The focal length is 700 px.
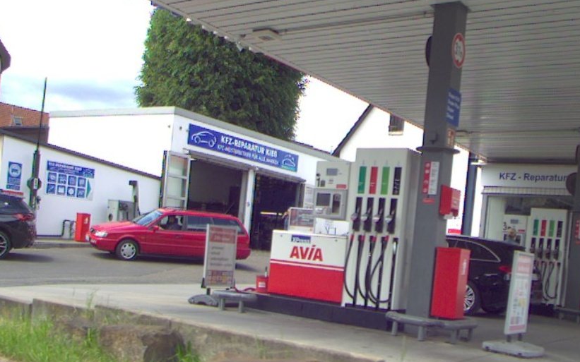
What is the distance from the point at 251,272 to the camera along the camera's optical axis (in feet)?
66.3

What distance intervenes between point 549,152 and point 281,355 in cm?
1427

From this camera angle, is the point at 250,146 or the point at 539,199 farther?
the point at 250,146

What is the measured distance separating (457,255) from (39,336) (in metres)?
4.67

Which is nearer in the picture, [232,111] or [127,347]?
[127,347]

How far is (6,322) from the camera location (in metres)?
6.99

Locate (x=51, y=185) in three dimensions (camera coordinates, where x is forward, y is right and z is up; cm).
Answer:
(2115, -710, -15)

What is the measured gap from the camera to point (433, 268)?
27.1 feet

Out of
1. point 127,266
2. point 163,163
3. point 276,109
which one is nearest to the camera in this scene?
point 127,266

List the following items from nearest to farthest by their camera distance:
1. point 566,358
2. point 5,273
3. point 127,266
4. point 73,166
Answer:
point 566,358 → point 5,273 → point 127,266 → point 73,166

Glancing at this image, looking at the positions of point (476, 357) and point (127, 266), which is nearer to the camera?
point (476, 357)

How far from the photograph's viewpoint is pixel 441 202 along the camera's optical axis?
8.36 meters

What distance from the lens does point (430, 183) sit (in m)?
8.46

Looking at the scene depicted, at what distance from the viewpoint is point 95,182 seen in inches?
879

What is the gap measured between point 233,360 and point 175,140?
66.5ft

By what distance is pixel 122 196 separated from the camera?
23110mm

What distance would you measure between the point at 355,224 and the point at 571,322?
6947 millimetres

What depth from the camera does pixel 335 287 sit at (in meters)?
8.91

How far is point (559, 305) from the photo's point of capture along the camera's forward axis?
46.7 feet

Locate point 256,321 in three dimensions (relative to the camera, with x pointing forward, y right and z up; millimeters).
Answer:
(8362, -397, -1651)

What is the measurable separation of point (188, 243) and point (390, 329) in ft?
38.5

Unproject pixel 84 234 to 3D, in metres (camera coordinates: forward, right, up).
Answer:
(20.91, -6.11, -1.58)

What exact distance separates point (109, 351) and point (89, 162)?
56.9 feet
